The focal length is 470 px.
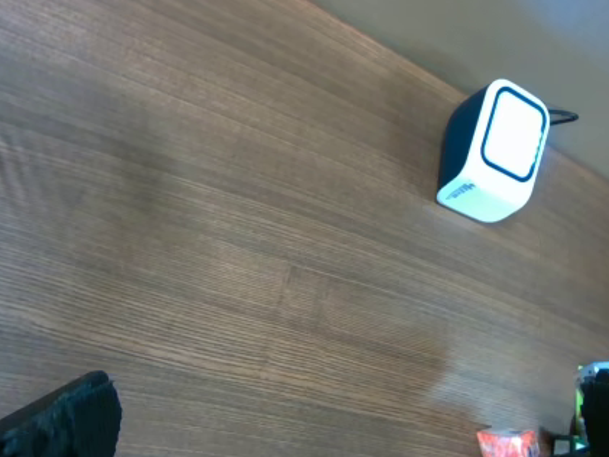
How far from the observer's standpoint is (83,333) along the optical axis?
0.32m

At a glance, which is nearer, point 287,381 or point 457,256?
point 287,381

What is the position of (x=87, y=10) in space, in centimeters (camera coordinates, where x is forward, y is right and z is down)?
(39.3, -17.2, -17.4)

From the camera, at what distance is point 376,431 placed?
0.38m

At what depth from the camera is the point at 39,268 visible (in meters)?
0.33

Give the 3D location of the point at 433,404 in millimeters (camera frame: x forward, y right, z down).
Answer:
(413, 117, 159)

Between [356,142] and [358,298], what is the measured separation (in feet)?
0.51

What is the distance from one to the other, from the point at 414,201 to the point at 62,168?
30.9 centimetres

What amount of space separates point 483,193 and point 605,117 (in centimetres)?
23.3

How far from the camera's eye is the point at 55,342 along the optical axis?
31.7 centimetres

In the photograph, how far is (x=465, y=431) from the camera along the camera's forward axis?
1.372ft

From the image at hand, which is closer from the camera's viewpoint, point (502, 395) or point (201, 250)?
point (201, 250)

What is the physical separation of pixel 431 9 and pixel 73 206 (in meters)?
0.38

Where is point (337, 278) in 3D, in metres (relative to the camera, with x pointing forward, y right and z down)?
(0.412, 0.030, 0.044)

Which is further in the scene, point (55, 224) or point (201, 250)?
point (201, 250)

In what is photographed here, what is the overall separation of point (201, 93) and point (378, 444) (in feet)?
1.08

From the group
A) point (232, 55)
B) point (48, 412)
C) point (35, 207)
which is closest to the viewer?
point (48, 412)

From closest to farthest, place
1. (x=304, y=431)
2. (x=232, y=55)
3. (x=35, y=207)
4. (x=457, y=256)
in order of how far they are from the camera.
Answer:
1. (x=35, y=207)
2. (x=304, y=431)
3. (x=232, y=55)
4. (x=457, y=256)

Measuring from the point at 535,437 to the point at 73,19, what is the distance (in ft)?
1.84

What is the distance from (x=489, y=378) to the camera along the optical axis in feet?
1.47

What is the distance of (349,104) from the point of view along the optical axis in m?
0.47

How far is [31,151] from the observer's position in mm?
345

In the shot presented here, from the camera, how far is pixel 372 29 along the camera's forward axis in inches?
20.19
